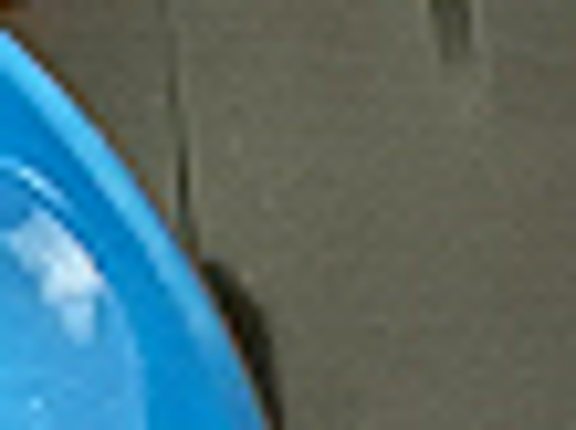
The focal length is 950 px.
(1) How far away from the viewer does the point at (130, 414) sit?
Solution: 14.2 cm.
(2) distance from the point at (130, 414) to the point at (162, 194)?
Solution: 36.5 cm.
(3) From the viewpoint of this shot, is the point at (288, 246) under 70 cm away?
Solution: Yes.
